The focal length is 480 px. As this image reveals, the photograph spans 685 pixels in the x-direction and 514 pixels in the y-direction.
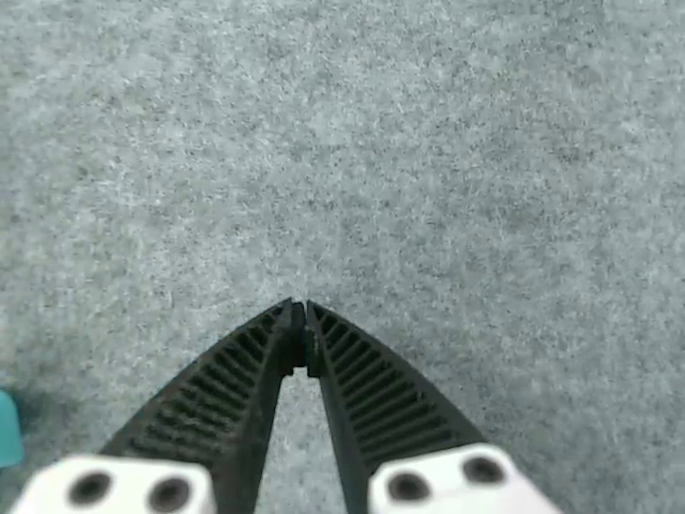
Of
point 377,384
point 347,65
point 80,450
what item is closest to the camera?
point 377,384

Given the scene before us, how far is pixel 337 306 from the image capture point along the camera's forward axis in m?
0.16

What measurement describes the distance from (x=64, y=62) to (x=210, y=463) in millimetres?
147

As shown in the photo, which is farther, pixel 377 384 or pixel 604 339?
pixel 604 339

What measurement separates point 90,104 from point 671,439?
0.733ft

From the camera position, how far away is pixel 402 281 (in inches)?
6.43

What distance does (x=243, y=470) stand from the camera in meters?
0.09

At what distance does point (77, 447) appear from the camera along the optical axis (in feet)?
0.49

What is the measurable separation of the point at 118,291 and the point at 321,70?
101 millimetres

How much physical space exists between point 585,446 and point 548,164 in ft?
0.31

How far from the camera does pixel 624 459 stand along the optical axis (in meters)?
0.16

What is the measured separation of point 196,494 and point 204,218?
0.340 ft

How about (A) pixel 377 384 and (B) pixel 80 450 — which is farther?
(B) pixel 80 450

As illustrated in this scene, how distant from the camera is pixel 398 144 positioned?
169mm

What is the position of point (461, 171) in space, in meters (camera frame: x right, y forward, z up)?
(0.043, 0.169, 0.027)

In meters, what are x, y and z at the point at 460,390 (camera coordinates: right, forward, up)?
(0.040, 0.159, -0.046)

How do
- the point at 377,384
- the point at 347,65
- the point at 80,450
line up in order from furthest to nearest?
the point at 347,65, the point at 80,450, the point at 377,384

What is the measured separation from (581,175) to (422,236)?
61mm

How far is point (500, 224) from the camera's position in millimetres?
168

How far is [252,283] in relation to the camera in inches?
6.31

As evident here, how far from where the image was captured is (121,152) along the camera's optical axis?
0.532 feet

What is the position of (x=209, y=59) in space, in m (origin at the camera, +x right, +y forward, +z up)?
(-0.044, 0.168, 0.066)
